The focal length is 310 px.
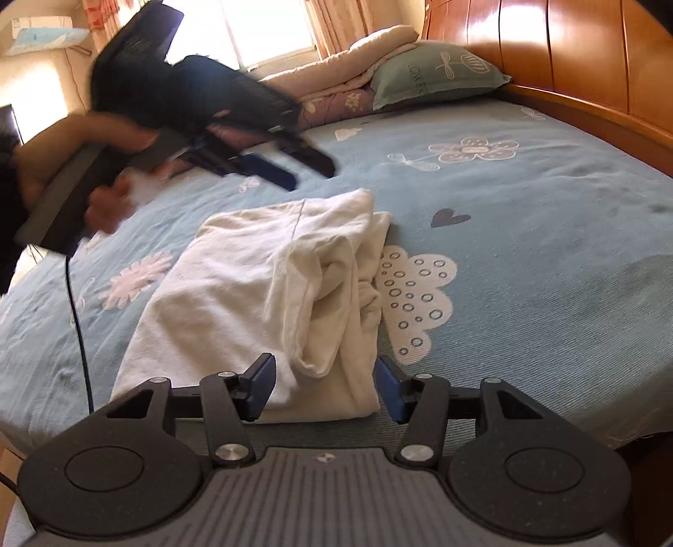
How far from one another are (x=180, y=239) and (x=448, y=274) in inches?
16.74

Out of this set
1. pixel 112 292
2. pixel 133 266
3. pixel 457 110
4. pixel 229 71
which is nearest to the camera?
pixel 229 71

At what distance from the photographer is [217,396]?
0.269ft

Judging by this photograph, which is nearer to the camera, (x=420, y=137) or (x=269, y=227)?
(x=269, y=227)

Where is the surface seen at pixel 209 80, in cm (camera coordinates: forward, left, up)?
(15.5, 7.3, 13.1)

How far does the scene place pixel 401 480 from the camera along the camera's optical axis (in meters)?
0.05

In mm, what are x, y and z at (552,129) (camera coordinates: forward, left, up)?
(456, -466, 329)

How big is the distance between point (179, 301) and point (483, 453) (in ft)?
0.86

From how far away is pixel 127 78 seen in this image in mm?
130

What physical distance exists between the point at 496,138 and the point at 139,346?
0.63 metres

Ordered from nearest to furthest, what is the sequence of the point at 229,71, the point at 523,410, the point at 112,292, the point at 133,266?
the point at 523,410 < the point at 229,71 < the point at 112,292 < the point at 133,266

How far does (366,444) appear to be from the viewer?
157 millimetres

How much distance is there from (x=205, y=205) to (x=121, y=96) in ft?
1.55

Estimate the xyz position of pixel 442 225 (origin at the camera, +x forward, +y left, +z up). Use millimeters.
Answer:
(291, -115, 63)

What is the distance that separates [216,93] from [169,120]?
3.5 cm

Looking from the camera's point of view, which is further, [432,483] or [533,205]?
[533,205]

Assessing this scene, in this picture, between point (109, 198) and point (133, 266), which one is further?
point (133, 266)

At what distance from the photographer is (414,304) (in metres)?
0.23

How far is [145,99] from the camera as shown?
0.473ft

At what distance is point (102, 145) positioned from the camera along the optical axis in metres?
0.15

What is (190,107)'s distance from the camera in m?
0.16

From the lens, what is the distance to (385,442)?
0.15 m

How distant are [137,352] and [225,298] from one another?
0.325 ft
